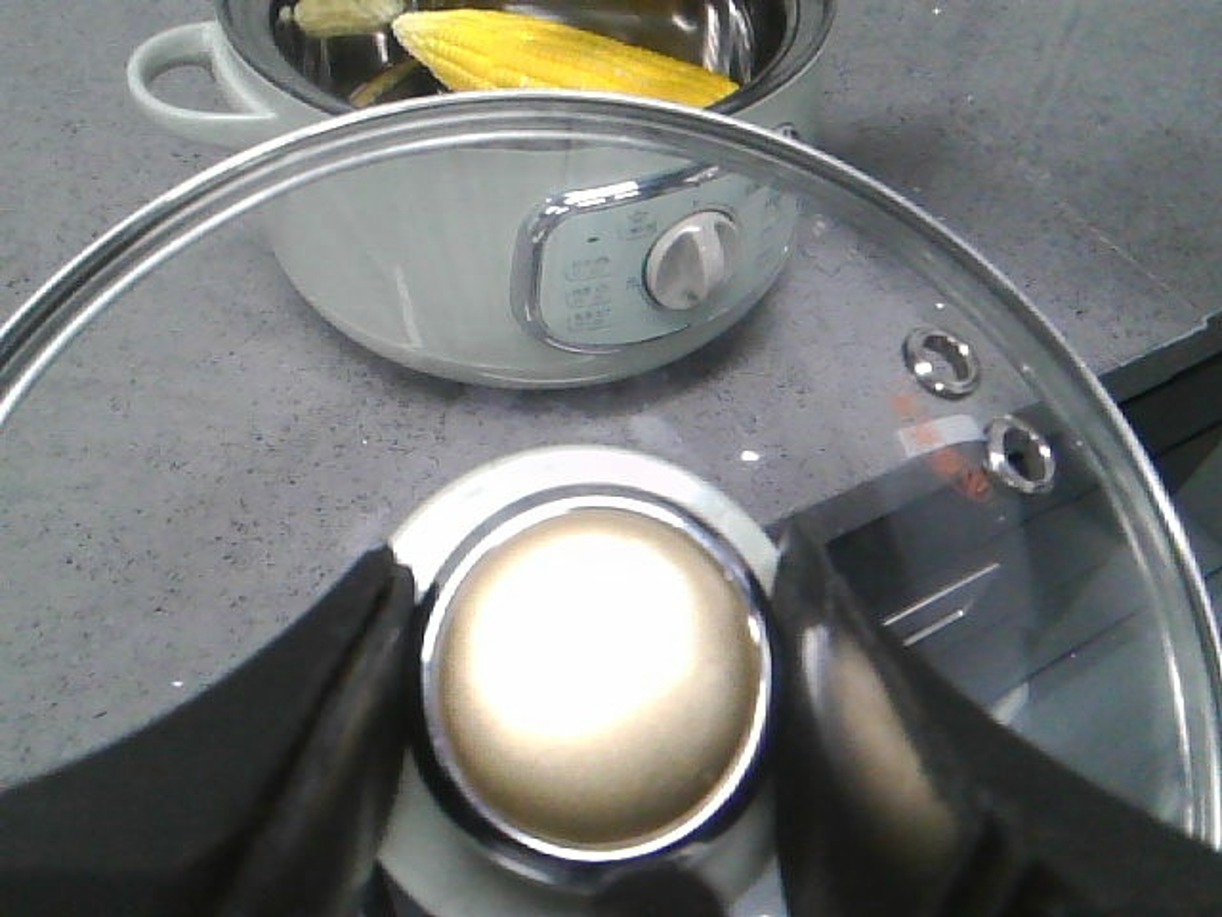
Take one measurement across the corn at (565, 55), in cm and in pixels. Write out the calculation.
True size ≈ 14.1 cm
Edge pixels: (404, 44), (697, 65)
Size in pixels = √((697 − 404)² + (65 − 44)²) = 294 px
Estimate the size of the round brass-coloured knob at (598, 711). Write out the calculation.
True size ≈ 3.8 cm
Edge pixels: (586, 507), (608, 858)
Size in pixels = √((608 − 586)² + (858 − 507)²) = 352 px
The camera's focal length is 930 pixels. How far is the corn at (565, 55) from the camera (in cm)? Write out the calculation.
Distance = focal length × true size ÷ size in pixels = 930 × 14.1 ÷ 294 = 44.6 cm
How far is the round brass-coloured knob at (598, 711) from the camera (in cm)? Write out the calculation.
Distance = focal length × true size ÷ size in pixels = 930 × 3.8 ÷ 352 = 10.0 cm
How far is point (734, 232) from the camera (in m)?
0.334
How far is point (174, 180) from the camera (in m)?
0.497
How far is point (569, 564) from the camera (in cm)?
11.1
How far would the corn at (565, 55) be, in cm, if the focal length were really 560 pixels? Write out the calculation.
Distance = focal length × true size ÷ size in pixels = 560 × 14.1 ÷ 294 = 26.9 cm
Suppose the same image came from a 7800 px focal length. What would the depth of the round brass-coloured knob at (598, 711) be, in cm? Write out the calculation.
Distance = focal length × true size ÷ size in pixels = 7800 × 3.8 ÷ 352 = 84.2 cm
